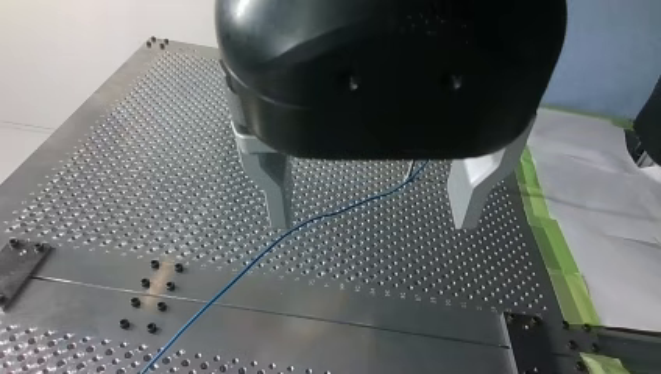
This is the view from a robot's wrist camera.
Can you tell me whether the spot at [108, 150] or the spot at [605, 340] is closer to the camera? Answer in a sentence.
Comparing the spot at [108, 150] and the spot at [605, 340], the smaller distance from the camera belongs to the spot at [605, 340].
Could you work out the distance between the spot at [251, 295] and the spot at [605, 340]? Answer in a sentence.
The straight-line distance between the spot at [251, 295] and the spot at [605, 340] is 45.4 centimeters.
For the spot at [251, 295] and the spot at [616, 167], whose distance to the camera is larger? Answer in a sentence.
In this photo, of the spot at [251, 295] and the spot at [616, 167], the more distant one is the spot at [616, 167].
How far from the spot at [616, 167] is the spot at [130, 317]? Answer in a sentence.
The spot at [130, 317] and the spot at [616, 167] are 95.4 centimeters apart.
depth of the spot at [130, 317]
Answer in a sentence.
Measured from the camera, the spot at [130, 317] is 53.3 centimeters away.
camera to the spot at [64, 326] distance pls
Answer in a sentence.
Relative to the camera, the spot at [64, 326] sits at a depth of 51.3 centimeters.
